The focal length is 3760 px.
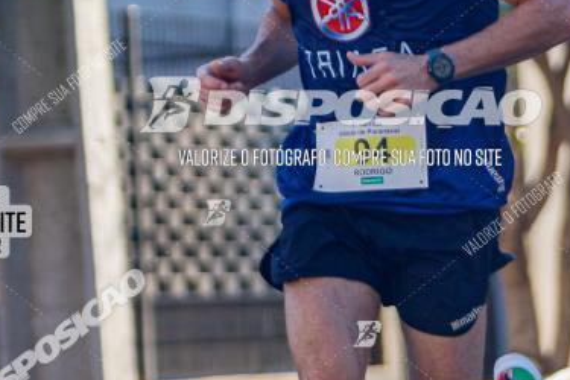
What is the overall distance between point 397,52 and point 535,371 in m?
2.19

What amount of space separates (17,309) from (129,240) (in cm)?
670

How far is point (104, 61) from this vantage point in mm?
15934

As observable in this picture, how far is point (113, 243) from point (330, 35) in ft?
21.6

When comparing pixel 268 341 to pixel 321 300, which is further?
pixel 268 341

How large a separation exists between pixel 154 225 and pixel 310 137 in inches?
535

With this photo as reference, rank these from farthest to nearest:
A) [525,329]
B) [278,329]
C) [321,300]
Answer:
[278,329]
[525,329]
[321,300]

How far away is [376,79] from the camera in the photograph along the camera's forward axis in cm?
880

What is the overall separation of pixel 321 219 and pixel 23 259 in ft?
22.2

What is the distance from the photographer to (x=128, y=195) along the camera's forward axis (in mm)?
22479

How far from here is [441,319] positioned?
9.32m

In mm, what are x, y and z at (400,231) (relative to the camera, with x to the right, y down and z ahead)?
(284, 103, 9249)

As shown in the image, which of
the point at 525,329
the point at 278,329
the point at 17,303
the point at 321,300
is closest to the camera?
the point at 321,300

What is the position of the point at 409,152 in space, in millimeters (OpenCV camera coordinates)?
(309, -92, 9316)

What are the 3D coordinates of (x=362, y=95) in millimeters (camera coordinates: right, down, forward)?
(183, -224, 8886)

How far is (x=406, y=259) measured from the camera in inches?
365

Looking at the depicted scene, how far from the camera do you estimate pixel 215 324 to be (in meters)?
23.5

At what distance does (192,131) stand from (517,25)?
47.4 feet

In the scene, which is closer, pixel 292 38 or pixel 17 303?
pixel 292 38

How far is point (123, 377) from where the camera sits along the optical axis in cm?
1577

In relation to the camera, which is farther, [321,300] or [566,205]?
[566,205]

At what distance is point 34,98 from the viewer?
1575 cm

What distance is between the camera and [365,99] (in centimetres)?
889
